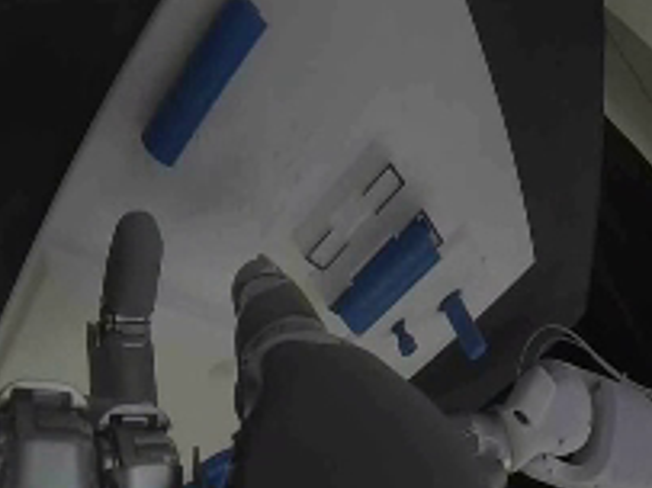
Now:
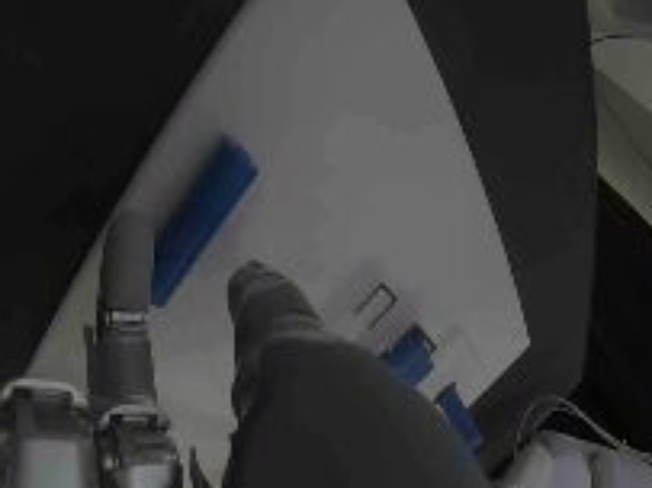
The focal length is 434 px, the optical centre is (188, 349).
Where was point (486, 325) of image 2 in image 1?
[492, 239]
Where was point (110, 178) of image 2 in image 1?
[114, 37]
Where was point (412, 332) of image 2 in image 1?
[419, 219]
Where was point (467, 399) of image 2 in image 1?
[473, 311]
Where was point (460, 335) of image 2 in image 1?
[467, 238]
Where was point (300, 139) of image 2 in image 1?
[307, 5]
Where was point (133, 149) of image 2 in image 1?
[137, 7]
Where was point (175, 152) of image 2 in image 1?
[180, 10]
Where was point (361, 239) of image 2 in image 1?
[369, 119]
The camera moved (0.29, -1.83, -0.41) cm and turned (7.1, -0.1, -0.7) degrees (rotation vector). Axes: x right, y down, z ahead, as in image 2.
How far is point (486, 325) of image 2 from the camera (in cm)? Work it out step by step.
In image 1: (492, 239)
Lens distortion: too large to triangulate
Depth ≈ 28.2 cm
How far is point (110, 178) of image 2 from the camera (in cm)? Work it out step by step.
In image 1: (114, 37)
Lens distortion: too large to triangulate
Depth ≈ 13.2 cm
